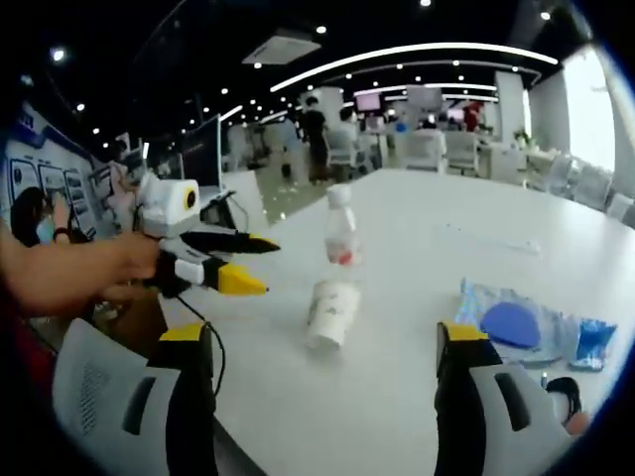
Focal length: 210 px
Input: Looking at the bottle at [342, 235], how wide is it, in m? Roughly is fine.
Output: My estimate is 0.04 metres.
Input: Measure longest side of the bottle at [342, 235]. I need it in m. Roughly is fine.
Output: About 0.12 metres.
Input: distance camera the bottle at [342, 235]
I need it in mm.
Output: I'd say 297 millimetres.
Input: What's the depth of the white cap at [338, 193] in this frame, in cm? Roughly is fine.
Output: Looks like 28 centimetres.
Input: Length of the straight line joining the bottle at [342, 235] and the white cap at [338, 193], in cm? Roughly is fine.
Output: About 6 centimetres, straight-line.
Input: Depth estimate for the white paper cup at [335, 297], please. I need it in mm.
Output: Estimated at 260 millimetres.
